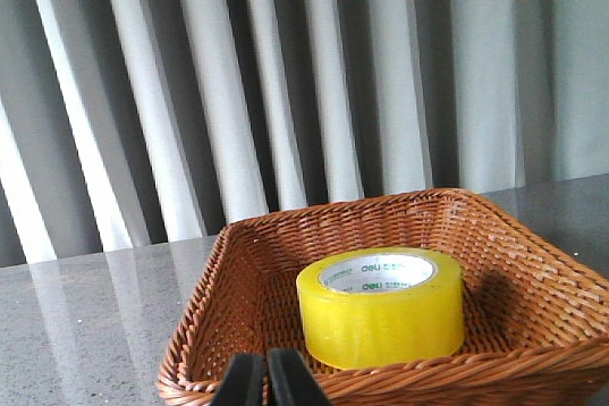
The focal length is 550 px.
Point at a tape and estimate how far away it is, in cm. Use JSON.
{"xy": [380, 306], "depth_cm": 33.3}
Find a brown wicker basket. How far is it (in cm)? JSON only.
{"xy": [551, 329], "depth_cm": 33.1}
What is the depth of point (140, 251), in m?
0.76
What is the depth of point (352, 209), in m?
0.55
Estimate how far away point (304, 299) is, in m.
0.37
